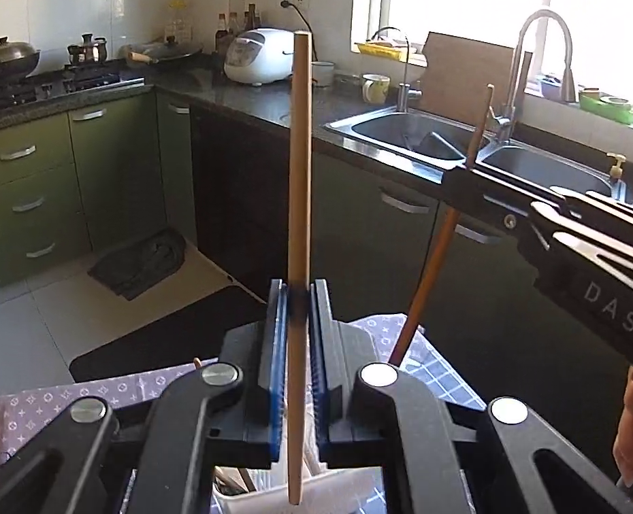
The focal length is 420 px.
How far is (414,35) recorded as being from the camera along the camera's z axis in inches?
54.37

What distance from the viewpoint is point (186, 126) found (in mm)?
1479

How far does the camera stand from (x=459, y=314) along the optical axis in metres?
0.965

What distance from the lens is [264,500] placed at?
26.1cm

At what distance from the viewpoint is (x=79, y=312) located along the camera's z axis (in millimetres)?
1508

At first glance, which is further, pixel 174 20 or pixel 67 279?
pixel 174 20

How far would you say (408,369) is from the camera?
550mm

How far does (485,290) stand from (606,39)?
0.893m

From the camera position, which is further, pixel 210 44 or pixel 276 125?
pixel 210 44

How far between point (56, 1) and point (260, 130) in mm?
1342

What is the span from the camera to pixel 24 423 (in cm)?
39.8

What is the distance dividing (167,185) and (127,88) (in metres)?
0.491

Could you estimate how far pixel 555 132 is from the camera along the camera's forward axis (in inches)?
44.06

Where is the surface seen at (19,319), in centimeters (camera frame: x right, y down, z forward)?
(-120.5, 30.7, 140.0)

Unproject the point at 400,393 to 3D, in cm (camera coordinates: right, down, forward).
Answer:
(1.7, 2.7, 7.9)

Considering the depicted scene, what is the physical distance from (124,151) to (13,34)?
0.831 meters

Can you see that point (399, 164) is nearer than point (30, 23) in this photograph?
Yes

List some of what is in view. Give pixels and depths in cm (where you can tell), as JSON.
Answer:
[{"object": "white utensil basket", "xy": [291, 510]}, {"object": "pale chopstick", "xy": [299, 182], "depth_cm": 12.0}]
